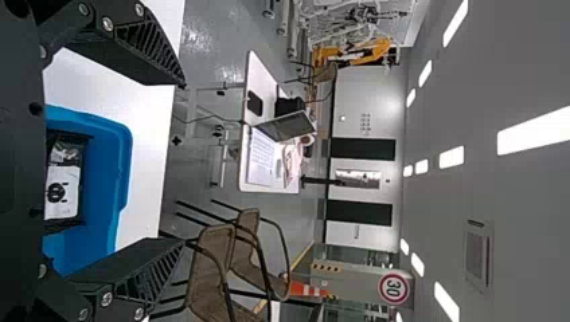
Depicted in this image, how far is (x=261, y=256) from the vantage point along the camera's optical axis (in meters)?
1.730

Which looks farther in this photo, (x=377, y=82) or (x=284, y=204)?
(x=377, y=82)

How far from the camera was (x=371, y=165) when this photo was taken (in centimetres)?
783.2

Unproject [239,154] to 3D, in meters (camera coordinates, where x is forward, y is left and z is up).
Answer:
(1.168, 0.196, 0.020)

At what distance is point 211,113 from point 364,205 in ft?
21.035

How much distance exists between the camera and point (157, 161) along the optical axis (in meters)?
0.596

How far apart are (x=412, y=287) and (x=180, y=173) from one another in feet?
19.039

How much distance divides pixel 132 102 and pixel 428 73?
6748mm

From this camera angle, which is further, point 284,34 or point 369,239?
point 369,239

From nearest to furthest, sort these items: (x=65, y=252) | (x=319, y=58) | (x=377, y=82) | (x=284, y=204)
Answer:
(x=65, y=252), (x=284, y=204), (x=319, y=58), (x=377, y=82)

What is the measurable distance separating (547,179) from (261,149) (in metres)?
2.357

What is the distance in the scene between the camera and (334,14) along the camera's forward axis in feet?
16.417

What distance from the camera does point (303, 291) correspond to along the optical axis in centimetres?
438.9

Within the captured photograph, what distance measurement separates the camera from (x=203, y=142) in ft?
4.346

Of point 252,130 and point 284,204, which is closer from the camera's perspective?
point 252,130

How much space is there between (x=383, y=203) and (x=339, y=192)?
1204mm

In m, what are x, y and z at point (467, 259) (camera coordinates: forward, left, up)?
(3.613, -2.223, -1.251)

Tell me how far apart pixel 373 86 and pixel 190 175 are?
6729 mm

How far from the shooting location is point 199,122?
212.1 cm

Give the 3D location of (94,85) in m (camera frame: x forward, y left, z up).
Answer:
(0.444, 0.298, 0.115)

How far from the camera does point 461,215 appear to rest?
3.962 metres

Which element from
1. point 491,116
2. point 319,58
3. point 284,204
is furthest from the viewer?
point 319,58

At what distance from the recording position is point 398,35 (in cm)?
612.9
